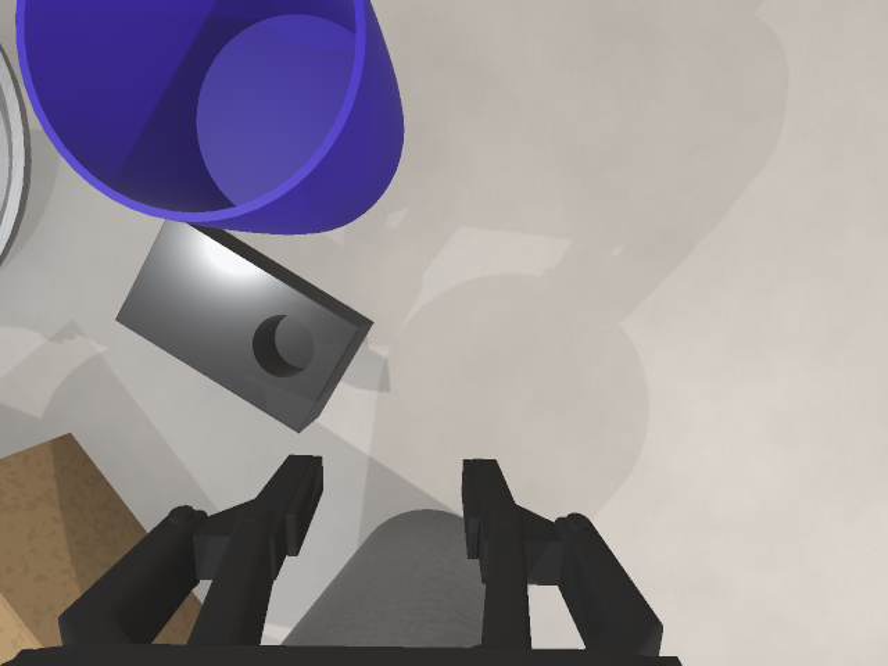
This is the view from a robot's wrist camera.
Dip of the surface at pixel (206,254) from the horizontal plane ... 0°
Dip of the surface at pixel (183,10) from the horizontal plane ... 87°
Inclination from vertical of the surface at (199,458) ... 90°
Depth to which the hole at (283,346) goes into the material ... 17 millimeters
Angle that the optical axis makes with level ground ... 82°
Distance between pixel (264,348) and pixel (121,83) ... 84 millimeters
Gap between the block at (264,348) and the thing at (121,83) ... 7 millimeters
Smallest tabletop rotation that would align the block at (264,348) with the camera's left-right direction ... 31°
